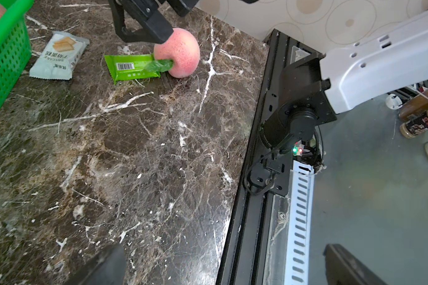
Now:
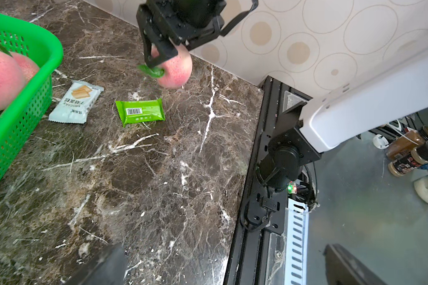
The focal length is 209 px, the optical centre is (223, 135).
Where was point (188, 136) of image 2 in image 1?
[186, 95]
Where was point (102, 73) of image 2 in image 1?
[87, 23]
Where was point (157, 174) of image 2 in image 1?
[153, 135]
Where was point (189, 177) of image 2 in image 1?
[188, 138]
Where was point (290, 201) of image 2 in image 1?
[295, 163]
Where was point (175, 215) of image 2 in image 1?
[174, 177]
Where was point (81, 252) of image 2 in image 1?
[76, 214]
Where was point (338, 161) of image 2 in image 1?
[347, 123]
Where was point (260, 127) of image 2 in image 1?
[265, 86]
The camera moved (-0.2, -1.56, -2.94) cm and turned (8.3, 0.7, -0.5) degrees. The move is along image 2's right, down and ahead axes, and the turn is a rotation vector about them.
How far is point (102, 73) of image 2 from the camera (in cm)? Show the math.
In image 1: (87, 23)
Lens distortion: small, but non-square pixels can throw off triangulation
Depth by eye: about 43.2 cm
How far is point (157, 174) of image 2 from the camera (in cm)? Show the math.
In image 1: (153, 135)
Lens distortion: small
With the camera's turn undone = (153, 135) rotated by (-8.3, -0.7, 0.5) degrees = (149, 165)
Shift in y = 165 - 174 = -9 px, too small to triangulate
Depth by eye: about 35.2 cm
